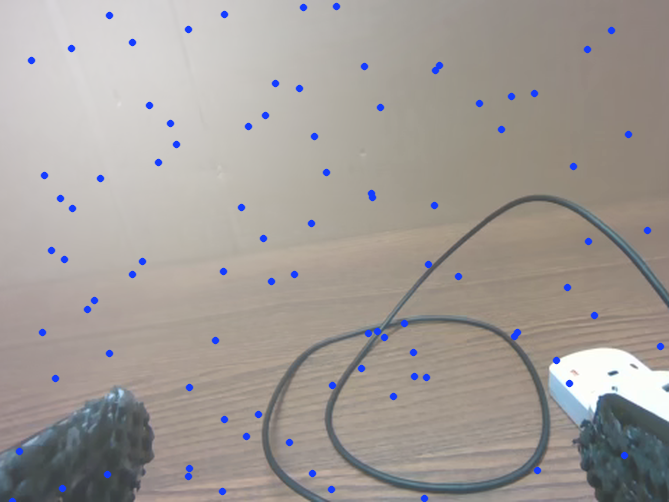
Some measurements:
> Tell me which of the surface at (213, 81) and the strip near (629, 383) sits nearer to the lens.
strip near (629, 383)
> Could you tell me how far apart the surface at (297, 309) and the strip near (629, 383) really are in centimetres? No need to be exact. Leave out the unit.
32
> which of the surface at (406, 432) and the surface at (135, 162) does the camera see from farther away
surface at (135, 162)
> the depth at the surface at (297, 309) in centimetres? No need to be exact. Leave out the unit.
49
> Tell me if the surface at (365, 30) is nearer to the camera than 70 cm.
Yes
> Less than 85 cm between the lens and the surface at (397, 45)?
Yes
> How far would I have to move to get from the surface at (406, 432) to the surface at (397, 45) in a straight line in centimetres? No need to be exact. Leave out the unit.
44
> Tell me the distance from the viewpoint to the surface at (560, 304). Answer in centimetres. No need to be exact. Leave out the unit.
41
